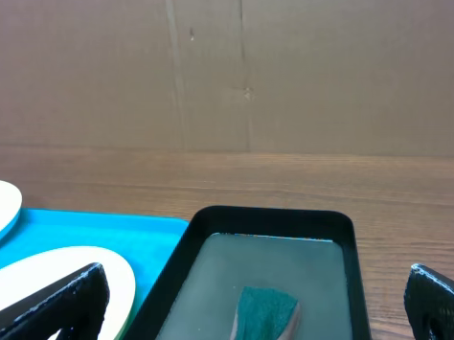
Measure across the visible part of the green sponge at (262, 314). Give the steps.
Real size ≈ 5.3 cm
Opposite edges: (237, 312), (299, 317)
Size in pixels = √((299 − 237)² + (317 − 312)²) = 62 px
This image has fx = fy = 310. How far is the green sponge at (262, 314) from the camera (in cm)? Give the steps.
Depth = focal length × real size / size in pixels = 310 × 5.3 / 62 = 26.5 cm
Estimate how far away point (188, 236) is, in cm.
35.9
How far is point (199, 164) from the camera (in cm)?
61.1
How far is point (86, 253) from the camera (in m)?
0.353
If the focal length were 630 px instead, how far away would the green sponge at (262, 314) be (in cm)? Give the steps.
Depth = focal length × real size / size in pixels = 630 × 5.3 / 62 = 53.9 cm
